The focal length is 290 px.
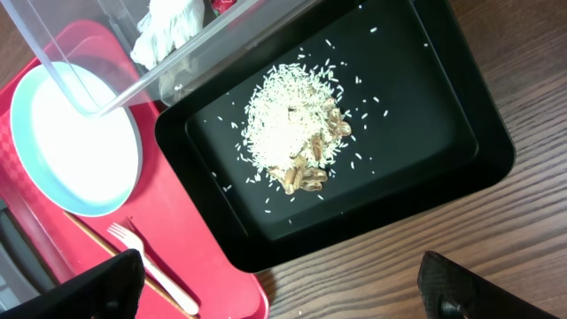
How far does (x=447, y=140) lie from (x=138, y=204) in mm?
353

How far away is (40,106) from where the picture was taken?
13.69 inches

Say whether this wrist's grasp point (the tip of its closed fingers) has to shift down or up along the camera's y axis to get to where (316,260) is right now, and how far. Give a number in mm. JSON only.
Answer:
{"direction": "down", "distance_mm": 78}

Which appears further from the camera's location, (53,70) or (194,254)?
(194,254)

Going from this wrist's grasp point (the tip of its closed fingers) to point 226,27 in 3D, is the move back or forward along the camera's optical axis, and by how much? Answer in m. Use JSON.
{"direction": "forward", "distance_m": 0.095}

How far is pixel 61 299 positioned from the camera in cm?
6.1

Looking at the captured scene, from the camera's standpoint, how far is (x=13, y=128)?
35.2cm

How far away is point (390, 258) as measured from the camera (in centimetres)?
29.9

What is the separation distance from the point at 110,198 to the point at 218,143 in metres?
0.173

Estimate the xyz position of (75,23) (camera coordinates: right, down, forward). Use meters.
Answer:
(-0.181, -0.120, 0.252)

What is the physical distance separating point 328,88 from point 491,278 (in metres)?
0.244

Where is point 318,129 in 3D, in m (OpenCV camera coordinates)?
(0.036, -0.027, 0.272)

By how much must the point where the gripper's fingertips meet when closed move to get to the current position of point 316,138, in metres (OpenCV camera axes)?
(0.034, -0.054, 0.179)

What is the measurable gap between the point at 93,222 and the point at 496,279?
18.86 inches

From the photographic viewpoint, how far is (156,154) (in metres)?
0.335

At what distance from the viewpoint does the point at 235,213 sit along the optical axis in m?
0.328

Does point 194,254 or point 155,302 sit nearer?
point 194,254

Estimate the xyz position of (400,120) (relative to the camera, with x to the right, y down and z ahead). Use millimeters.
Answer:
(109, -34, 260)

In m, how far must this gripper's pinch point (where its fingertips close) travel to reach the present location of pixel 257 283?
0.260

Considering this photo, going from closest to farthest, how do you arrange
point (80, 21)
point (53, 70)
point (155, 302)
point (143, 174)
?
point (53, 70) < point (80, 21) < point (143, 174) < point (155, 302)

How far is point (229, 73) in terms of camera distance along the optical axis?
0.853 ft

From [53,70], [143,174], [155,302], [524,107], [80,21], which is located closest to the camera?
[53,70]

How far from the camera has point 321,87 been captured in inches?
10.54

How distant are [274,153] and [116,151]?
0.197 metres

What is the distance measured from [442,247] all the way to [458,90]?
152 millimetres

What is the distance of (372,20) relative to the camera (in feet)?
0.803
